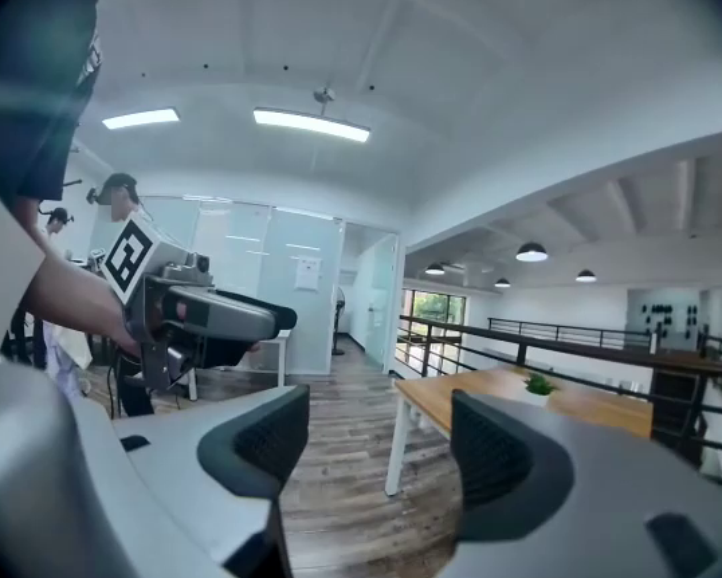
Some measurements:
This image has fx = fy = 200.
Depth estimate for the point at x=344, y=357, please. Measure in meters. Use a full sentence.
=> From the viewpoint of this photo, the point at x=344, y=357 is 4.00 m away.
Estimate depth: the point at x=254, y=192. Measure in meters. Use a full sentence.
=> Along the camera's viewing axis, the point at x=254, y=192 is 2.74 m out.
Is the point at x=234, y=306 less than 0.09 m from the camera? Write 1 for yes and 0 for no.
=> 0
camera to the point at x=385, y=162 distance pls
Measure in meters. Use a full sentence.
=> The point at x=385, y=162 has a depth from the camera of 3.29 m.
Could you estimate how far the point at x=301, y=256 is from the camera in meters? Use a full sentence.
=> The camera is separated from the point at x=301, y=256 by 2.90 m.
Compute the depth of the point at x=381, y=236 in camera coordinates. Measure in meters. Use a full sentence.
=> The depth at the point at x=381, y=236 is 3.93 m.
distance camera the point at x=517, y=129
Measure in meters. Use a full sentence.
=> From the viewpoint of this photo, the point at x=517, y=129 is 1.34 m away.
